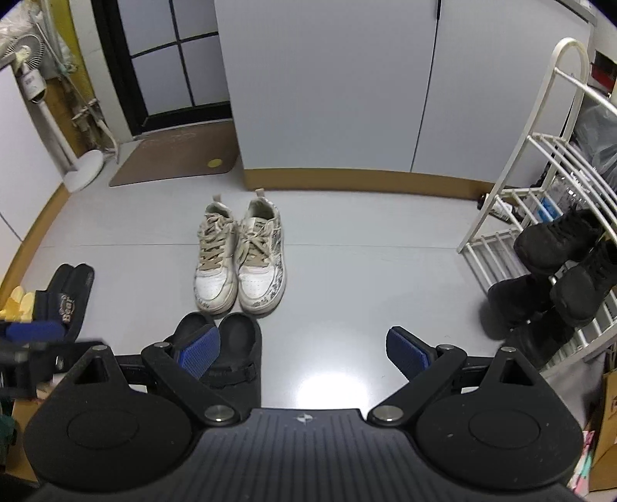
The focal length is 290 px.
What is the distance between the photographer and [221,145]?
108.3cm

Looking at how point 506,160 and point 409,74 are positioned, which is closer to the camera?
point 409,74

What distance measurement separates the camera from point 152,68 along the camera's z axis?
0.946 m

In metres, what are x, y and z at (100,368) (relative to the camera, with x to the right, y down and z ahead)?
(-0.067, 0.035, 0.069)

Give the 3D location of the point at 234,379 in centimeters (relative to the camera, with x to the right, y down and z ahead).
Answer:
(-13.2, 21.4, 47.6)

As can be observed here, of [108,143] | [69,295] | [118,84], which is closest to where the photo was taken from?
[69,295]

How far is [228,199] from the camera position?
2.891ft

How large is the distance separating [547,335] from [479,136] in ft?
1.829

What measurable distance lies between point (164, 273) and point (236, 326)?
286mm

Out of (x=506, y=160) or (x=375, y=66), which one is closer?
(x=375, y=66)

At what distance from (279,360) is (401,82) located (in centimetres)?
70.1

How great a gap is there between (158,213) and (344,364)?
2.459ft

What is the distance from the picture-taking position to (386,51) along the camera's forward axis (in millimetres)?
508

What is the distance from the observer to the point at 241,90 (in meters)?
0.610

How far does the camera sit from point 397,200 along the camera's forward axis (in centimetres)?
85.8

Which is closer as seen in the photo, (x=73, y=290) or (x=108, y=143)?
(x=73, y=290)

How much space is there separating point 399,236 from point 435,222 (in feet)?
0.465

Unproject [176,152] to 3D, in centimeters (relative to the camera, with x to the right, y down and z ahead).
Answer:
(-56.2, -46.3, 107.9)

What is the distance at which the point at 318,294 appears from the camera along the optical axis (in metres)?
0.674

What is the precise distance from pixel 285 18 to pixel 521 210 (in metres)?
0.904

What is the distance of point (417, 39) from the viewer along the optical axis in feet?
1.535

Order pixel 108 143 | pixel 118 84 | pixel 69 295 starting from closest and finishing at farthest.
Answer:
pixel 69 295
pixel 118 84
pixel 108 143

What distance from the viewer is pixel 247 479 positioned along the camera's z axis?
3.6cm
